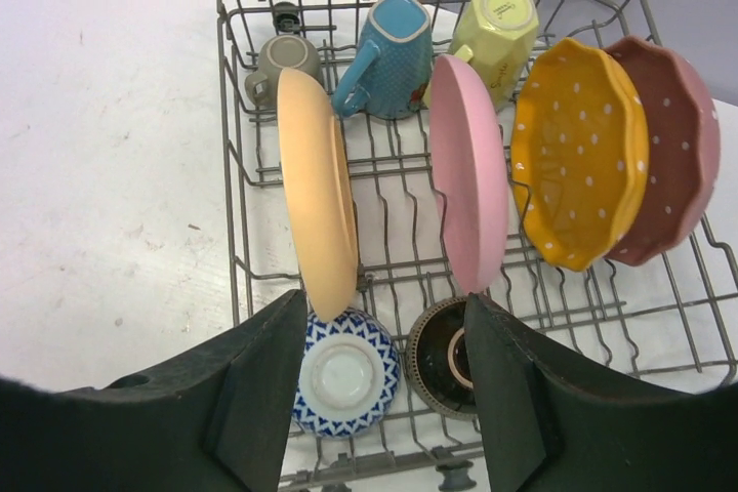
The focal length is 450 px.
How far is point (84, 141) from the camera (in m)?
0.453
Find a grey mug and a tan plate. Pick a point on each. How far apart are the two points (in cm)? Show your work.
Grey mug: at (289, 51), depth ~ 43.2 cm
Tan plate: at (311, 133), depth ~ 27.7 cm
Offset in the image plane ~ 13.0 cm
Depth offset = 43.2 - 27.7 = 15.5 cm
Total distance = sqrt(offset in the image plane**2 + depth offset**2) = sqrt(13.0**2 + 15.5**2) = 20.2 cm
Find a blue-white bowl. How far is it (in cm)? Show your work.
Position in the image: (350, 369)
Edges: (339, 436), (360, 311)
Size in the image = sqrt((360 - 339)**2 + (436 - 311)**2) = 127 px
Physical size ~ 10.3 cm
Distance from the camera = focal length * physical size / size in the image = 450 * 10.3 / 127 = 36.5 cm
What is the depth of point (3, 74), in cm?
46.3
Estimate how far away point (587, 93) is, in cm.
35.8
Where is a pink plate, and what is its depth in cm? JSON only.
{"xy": [467, 154], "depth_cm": 29.1}
